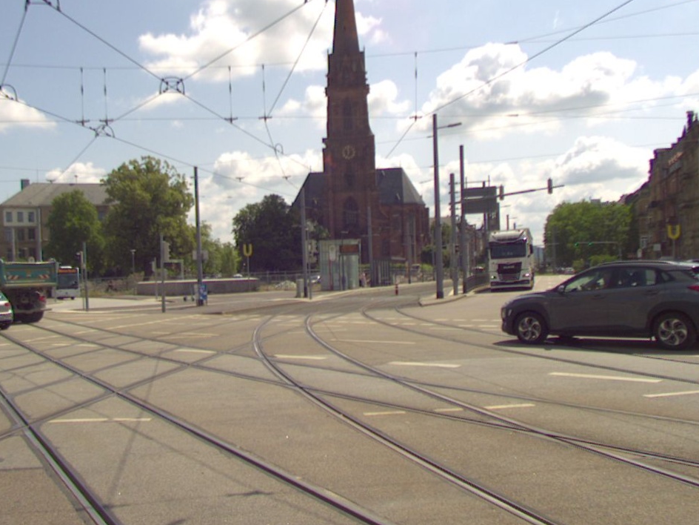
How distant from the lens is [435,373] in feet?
40.1

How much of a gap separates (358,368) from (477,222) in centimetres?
3259

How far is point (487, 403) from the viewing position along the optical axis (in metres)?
9.00

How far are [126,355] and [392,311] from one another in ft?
86.2

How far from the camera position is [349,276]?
63.3m

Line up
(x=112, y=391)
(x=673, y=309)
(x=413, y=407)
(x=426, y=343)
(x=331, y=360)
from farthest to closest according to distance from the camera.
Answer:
(x=426, y=343), (x=331, y=360), (x=673, y=309), (x=112, y=391), (x=413, y=407)

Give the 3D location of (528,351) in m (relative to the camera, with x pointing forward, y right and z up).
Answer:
(15.55, 3.60, -1.78)

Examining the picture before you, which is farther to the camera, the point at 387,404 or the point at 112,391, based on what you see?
the point at 112,391

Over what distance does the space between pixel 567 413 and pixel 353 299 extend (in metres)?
54.8

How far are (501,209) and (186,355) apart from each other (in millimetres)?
30293

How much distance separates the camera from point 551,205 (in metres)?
43.4

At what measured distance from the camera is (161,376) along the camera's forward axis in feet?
41.6

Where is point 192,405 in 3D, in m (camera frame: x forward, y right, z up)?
(9.26, -2.02, -1.77)

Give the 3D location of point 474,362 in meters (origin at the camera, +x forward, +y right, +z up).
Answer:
(13.72, 2.23, -1.78)

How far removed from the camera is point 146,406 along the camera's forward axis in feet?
30.7

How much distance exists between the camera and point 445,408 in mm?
8799

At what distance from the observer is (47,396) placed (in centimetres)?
1069

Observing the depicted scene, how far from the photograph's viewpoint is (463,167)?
156 ft

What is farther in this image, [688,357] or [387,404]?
[688,357]

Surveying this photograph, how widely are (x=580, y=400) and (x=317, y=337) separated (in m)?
13.7

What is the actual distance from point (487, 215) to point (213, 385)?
3479cm

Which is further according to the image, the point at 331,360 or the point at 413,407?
the point at 331,360

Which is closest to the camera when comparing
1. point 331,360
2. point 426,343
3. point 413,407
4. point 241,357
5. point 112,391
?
point 413,407
